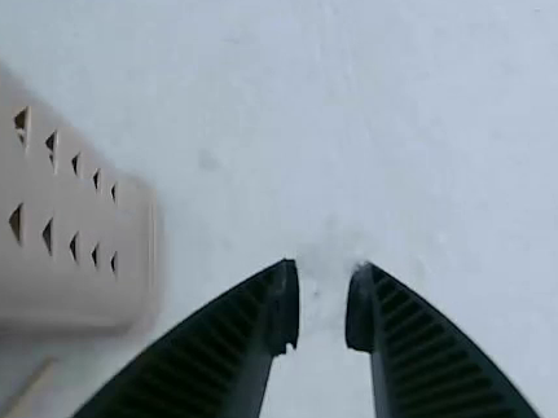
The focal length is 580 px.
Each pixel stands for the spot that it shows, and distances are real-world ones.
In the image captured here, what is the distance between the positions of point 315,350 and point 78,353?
10.2 cm

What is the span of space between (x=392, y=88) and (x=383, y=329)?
0.569ft

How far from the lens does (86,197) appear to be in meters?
0.196

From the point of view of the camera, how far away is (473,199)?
9.93 inches

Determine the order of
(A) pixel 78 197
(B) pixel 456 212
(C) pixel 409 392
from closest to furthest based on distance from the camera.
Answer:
1. (C) pixel 409 392
2. (A) pixel 78 197
3. (B) pixel 456 212

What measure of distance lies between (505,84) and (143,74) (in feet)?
0.547

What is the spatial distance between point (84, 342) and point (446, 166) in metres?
0.176

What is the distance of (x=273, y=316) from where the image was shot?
12.4 centimetres

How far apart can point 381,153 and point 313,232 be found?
4.7 centimetres

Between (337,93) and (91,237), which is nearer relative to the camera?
(91,237)

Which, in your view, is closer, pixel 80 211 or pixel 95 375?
pixel 80 211

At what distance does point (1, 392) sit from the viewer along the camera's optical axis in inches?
10.35

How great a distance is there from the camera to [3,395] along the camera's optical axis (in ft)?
0.862

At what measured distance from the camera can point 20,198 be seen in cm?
15.4

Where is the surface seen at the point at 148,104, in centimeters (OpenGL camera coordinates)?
(-6.0, 4.8, -27.6)

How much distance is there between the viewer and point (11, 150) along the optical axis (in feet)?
0.494

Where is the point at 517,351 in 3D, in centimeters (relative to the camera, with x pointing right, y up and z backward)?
(10.1, -6.1, -24.1)

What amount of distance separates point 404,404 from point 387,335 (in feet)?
0.065

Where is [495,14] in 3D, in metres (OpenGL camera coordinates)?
(0.100, 0.090, -0.263)

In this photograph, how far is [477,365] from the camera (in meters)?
0.098

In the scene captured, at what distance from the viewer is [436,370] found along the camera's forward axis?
0.098m

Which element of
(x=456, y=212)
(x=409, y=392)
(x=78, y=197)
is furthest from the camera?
(x=456, y=212)

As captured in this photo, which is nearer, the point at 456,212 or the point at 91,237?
the point at 91,237
